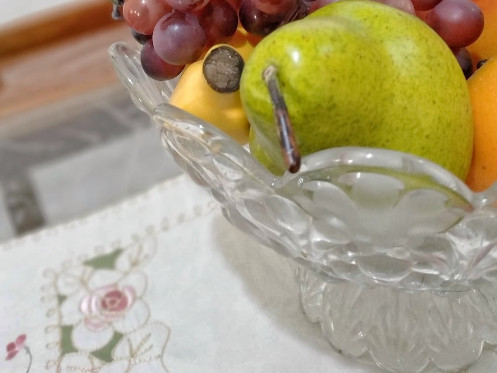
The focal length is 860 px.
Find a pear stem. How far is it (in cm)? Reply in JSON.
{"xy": [283, 120], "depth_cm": 27.5}
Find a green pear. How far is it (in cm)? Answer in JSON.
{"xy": [359, 88], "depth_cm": 29.0}
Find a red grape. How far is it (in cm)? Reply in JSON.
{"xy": [456, 21], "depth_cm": 33.4}
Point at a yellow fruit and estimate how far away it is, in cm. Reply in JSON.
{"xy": [212, 98], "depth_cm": 33.2}
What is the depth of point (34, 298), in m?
0.434
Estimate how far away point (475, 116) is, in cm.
32.2
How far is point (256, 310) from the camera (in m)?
0.399
